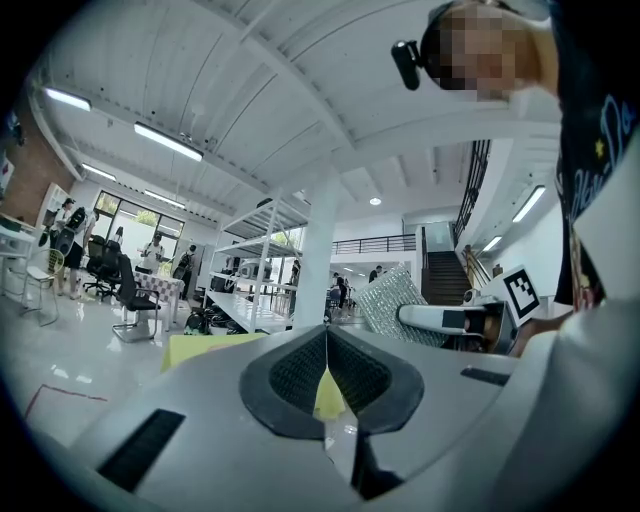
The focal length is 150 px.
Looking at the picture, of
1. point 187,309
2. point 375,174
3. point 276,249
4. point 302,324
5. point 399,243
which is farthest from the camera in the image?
point 399,243

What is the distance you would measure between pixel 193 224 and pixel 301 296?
559.2 centimetres

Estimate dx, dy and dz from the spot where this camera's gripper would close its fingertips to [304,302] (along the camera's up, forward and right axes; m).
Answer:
(-0.462, 1.437, -0.210)

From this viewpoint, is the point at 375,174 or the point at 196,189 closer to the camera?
the point at 196,189

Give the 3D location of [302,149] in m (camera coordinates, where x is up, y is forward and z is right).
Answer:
(1.580, 2.003, -0.319)

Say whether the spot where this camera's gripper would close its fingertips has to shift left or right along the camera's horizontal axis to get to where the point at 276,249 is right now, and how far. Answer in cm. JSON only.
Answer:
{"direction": "left", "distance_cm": 60.5}

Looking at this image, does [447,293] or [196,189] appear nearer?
[196,189]

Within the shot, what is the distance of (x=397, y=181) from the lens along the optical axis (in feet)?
17.91

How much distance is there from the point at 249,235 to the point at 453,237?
8145 millimetres

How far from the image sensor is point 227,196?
349.1 centimetres

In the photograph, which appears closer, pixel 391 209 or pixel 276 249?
pixel 276 249

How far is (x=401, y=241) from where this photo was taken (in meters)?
7.33

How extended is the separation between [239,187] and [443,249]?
875.3cm

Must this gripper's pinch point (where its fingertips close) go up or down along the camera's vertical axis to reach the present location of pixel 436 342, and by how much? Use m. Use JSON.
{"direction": "down", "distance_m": 0.060}

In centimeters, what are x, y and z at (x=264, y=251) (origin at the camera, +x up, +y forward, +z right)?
(2.3, 137.5, -56.1)

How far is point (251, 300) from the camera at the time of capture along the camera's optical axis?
2774 millimetres

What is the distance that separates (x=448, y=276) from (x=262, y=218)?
5.98 meters

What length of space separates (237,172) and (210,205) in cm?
212.4

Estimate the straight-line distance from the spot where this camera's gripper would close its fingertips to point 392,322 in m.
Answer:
0.11

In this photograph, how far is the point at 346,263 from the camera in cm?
855.1

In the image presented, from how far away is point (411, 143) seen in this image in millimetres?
1368

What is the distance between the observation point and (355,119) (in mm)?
1449

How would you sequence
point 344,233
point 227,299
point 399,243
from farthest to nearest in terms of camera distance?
point 344,233, point 399,243, point 227,299

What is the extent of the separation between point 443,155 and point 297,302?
667.0 centimetres

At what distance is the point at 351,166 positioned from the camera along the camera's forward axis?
1913 mm

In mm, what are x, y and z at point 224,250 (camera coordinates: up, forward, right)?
(59, 2306, -1690)

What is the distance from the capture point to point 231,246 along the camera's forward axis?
6.551 feet
